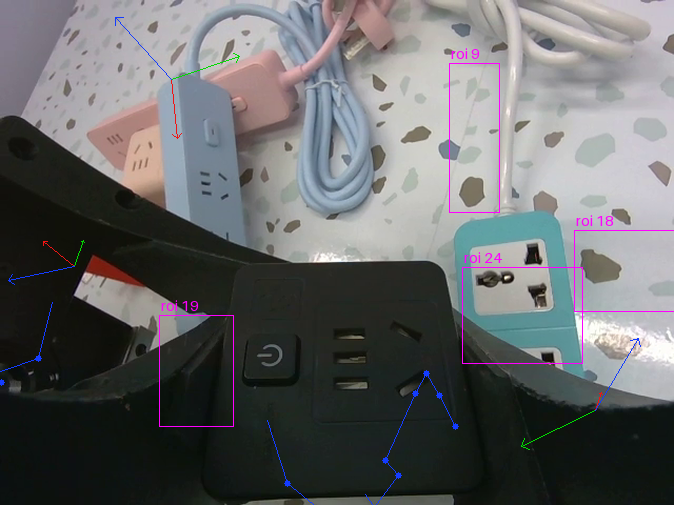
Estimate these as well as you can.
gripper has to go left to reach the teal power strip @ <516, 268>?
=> no
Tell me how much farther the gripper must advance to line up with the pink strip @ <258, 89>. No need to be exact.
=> About 190 mm, forward only.
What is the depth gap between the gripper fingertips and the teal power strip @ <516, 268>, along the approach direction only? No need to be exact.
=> 37 mm along the approach axis.
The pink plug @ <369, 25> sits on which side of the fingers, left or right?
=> Looks like right.
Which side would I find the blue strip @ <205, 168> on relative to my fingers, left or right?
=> Easy: left.
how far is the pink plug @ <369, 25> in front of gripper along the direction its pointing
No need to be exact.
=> 214 mm from the fingertips.
